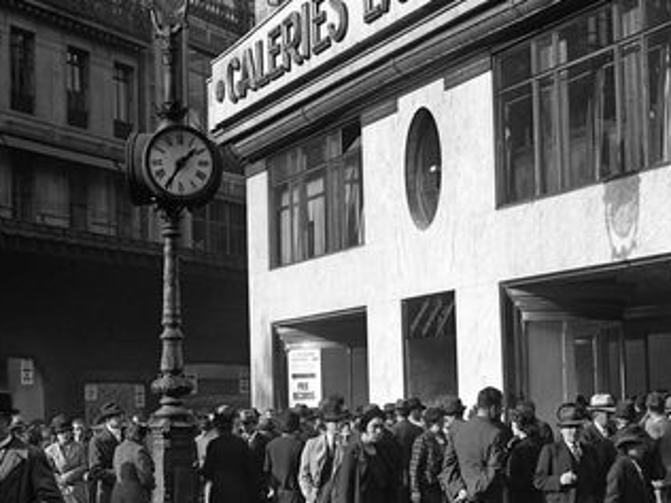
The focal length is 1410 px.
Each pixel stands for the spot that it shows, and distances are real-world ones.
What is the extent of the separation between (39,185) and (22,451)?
3454 cm

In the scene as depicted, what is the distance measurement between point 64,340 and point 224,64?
12.6 meters

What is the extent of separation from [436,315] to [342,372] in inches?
181

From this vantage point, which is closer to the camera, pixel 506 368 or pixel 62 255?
pixel 506 368

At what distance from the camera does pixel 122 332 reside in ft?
132

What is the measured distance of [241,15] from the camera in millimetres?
45391

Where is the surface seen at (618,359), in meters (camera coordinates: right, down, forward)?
(4.02, 1.53, 19.84)

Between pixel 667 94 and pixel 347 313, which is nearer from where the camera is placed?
pixel 667 94

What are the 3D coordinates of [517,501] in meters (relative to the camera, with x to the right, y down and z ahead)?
(1.67, 2.31, 12.86)

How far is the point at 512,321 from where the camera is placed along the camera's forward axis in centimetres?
1941

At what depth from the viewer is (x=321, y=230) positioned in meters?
25.4

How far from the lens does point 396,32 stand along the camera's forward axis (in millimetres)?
21574

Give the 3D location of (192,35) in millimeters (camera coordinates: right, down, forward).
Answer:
(-4847, -7317, 47903)

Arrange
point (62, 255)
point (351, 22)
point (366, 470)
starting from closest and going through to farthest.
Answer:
point (366, 470) < point (351, 22) < point (62, 255)

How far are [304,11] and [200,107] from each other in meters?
26.8

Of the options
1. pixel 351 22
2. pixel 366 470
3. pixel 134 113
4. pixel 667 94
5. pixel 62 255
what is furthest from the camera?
pixel 134 113

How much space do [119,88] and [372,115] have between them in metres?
24.5

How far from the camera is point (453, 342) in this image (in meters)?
21.3

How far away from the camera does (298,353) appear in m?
25.0

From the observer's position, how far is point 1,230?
3385 cm

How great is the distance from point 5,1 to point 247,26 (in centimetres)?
1017

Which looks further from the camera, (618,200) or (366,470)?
(618,200)

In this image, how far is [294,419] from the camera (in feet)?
54.8
